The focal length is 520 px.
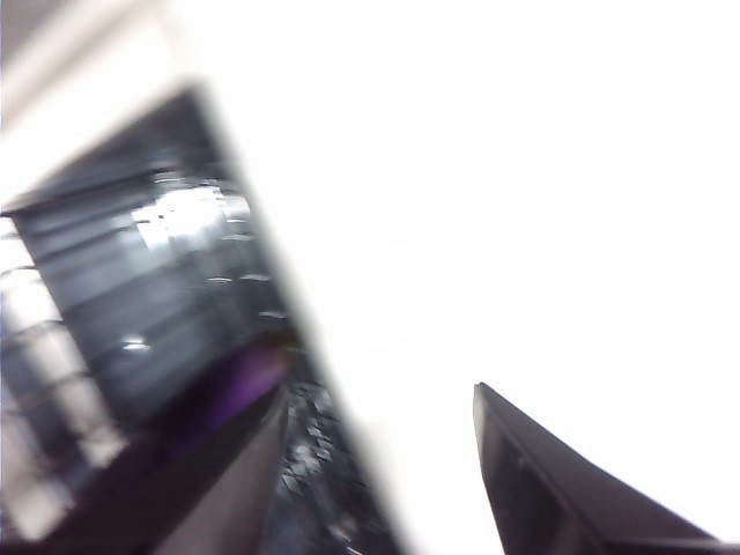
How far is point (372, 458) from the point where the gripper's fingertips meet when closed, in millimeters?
30

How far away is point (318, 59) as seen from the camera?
14.1 centimetres

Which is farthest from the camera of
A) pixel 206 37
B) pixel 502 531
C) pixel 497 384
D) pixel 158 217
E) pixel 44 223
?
pixel 158 217

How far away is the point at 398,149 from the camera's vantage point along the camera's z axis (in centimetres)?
17.0

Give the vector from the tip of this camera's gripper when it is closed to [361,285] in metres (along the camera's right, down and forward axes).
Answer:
(-0.006, -0.027, 0.029)

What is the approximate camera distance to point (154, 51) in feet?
0.416

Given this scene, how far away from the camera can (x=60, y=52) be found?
0.132 meters

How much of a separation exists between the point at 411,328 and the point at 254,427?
75 millimetres

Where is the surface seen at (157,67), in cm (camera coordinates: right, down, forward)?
(-5.5, -5.2, 13.0)

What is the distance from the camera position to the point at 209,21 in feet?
0.408

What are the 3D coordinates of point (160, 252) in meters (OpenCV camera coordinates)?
(-0.131, -0.014, 0.313)

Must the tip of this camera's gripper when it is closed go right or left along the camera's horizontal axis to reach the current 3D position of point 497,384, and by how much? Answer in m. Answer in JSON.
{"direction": "right", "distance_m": 0.045}

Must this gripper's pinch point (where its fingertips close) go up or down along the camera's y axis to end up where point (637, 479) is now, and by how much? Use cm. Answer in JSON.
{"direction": "down", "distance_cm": 5.4}

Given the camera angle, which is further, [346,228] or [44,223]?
[44,223]

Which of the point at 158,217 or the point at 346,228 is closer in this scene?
the point at 346,228

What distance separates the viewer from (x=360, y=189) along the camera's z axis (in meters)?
0.154

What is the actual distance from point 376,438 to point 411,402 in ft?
0.060

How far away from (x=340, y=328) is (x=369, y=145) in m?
0.056

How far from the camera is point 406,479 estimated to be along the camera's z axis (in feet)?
0.493

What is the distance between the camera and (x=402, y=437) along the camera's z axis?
0.153m

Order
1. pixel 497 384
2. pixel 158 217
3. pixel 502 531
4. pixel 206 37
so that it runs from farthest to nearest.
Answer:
1. pixel 158 217
2. pixel 497 384
3. pixel 206 37
4. pixel 502 531

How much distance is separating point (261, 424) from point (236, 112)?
0.265 feet

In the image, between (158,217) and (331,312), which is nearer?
(331,312)

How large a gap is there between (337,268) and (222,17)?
6.9 centimetres

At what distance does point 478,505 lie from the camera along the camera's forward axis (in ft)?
0.573

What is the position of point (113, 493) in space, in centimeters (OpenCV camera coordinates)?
(-11.4, 9.3, 22.4)

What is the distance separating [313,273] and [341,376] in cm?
2.9
